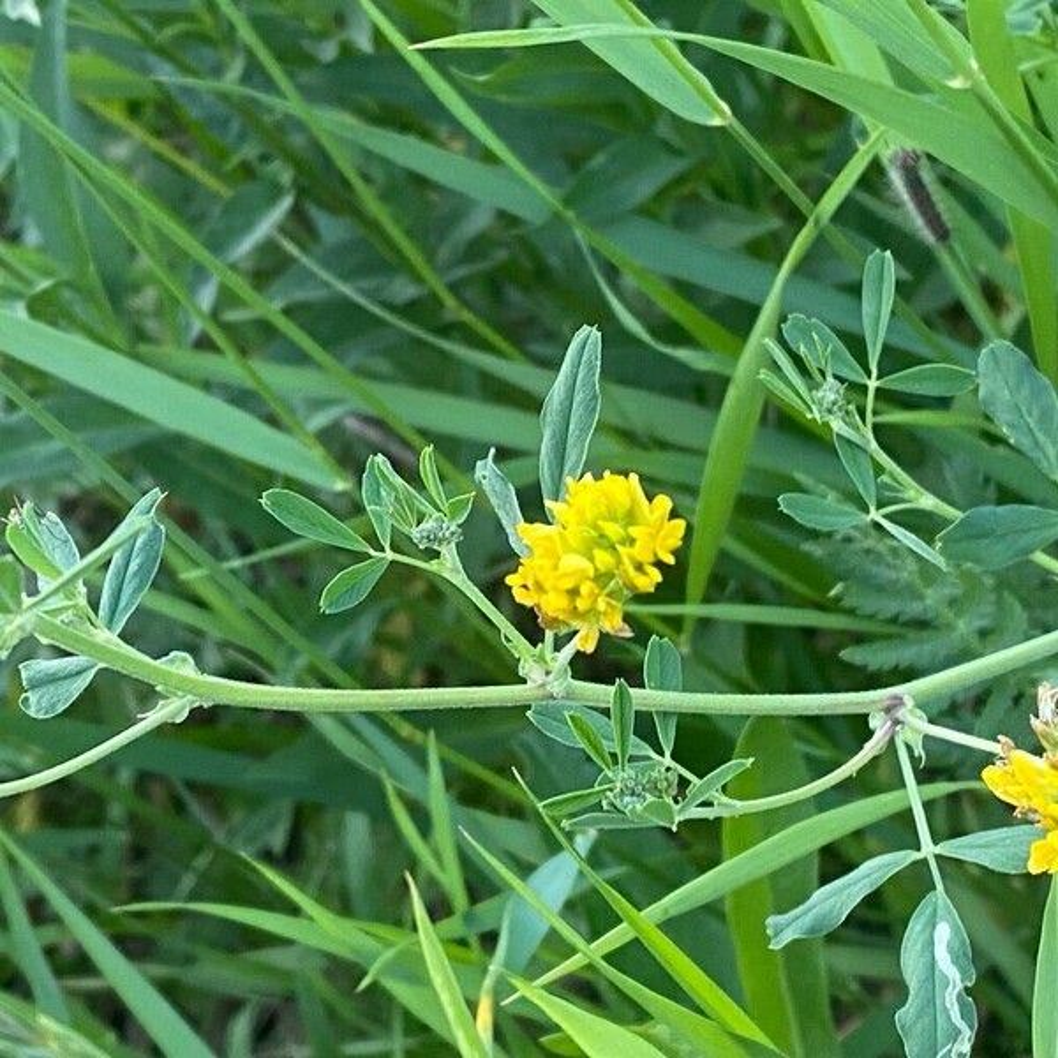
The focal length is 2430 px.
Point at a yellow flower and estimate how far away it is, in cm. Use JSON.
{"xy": [595, 556], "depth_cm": 20.7}
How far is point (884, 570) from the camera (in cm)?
29.6
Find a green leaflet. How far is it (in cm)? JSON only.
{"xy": [570, 413], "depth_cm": 22.6}
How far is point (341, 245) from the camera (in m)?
0.366
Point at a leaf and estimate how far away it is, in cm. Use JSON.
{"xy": [762, 861], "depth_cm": 25.7}
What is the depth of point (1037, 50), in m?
0.269
